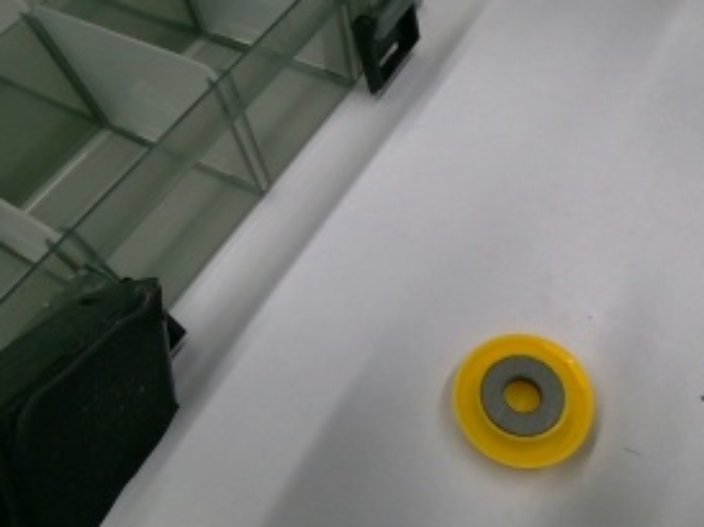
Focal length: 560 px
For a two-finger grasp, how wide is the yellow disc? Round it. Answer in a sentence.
I'd estimate 1 inch.

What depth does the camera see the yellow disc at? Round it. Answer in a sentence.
I'd say 4 inches.

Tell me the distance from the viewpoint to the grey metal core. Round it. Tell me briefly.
Roughly 5 inches.

